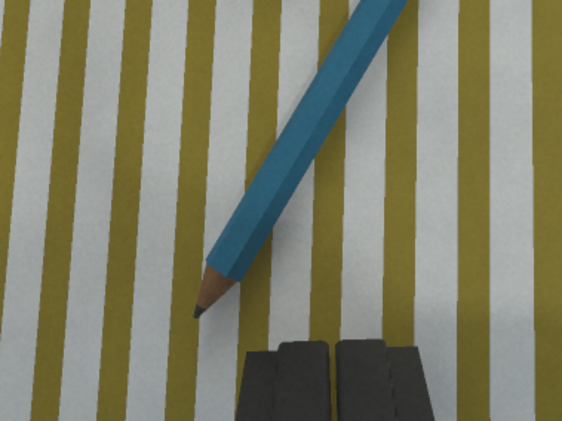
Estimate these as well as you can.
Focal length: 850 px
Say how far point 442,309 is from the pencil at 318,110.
Point 442,309 and the pencil at 318,110 sit about 4 centimetres from each other.

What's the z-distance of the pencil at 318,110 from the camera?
As far as I can tell, the pencil at 318,110 is 16 centimetres from the camera.

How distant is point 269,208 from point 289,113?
Straight-line distance, point 289,113 to point 269,208: 2 centimetres.

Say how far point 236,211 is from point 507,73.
Point 507,73 lies at a distance from point 236,211 of about 6 centimetres.

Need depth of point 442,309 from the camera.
The image puts point 442,309 at a depth of 16 centimetres.

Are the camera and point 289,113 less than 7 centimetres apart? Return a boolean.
False

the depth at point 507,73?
Point 507,73 has a depth from the camera of 16 centimetres.

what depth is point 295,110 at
In camera coordinates, point 295,110 has a depth of 16 centimetres.

